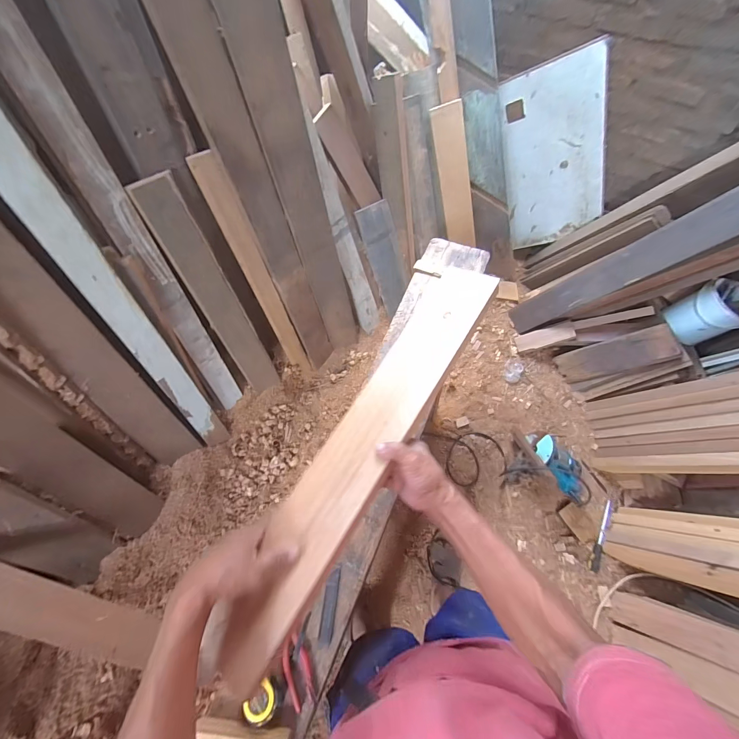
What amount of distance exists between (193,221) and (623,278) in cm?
131.4

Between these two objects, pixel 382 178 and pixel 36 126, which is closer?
pixel 36 126

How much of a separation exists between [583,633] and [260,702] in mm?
549

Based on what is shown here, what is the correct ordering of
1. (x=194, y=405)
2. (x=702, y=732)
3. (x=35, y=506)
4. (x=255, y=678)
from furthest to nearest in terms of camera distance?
(x=194, y=405), (x=35, y=506), (x=255, y=678), (x=702, y=732)

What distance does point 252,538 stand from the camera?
45.3 centimetres

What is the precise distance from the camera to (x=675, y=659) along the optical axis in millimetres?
971

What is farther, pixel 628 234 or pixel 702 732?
pixel 628 234

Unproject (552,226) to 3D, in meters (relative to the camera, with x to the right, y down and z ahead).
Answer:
(0.798, -0.626, 1.464)

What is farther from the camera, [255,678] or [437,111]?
[437,111]

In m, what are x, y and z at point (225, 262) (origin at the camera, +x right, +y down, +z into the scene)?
(-0.408, -0.302, 0.950)

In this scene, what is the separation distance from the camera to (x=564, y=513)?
1.255 m

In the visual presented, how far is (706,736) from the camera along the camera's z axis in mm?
214

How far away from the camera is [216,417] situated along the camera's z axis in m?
1.089

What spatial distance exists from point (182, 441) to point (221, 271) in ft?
1.692

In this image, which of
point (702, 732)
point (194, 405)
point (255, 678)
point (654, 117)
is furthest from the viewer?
point (654, 117)

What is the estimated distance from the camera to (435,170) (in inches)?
47.10

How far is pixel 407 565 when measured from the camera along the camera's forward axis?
3.945ft

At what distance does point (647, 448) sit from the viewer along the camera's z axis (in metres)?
1.203

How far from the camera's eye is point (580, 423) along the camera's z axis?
135.9cm

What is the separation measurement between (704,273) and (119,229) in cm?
165.8

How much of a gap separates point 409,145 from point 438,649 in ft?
4.306

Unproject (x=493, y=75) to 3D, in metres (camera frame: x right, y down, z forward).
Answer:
(0.402, -0.952, 1.084)

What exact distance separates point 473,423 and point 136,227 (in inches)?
50.31
